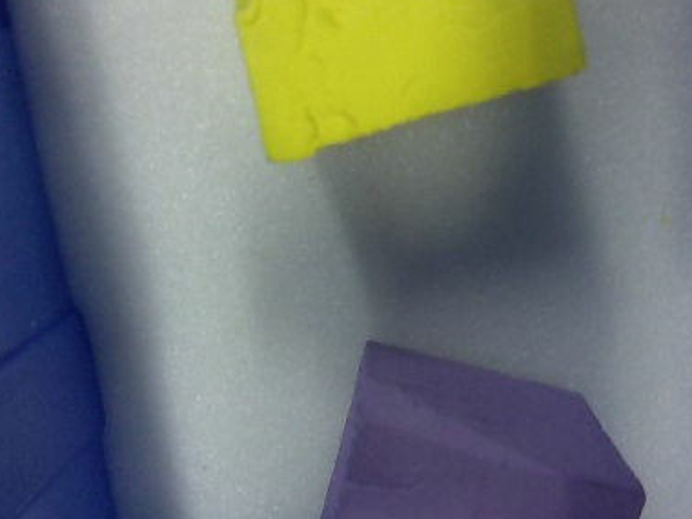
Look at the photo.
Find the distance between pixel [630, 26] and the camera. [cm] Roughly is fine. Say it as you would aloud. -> Twenty centimetres
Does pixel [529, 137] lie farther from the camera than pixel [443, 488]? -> Yep
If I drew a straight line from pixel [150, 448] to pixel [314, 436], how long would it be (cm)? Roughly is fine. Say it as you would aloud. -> Four centimetres
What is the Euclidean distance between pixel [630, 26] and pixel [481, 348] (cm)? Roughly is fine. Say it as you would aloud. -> Nine centimetres
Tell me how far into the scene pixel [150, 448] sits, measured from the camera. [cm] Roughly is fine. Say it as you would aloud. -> Twenty-three centimetres
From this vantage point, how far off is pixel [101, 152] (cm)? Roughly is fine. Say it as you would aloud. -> Twenty-one centimetres
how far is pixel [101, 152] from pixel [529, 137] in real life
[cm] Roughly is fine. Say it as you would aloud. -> Eleven centimetres
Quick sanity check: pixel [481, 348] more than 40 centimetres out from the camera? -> Nope
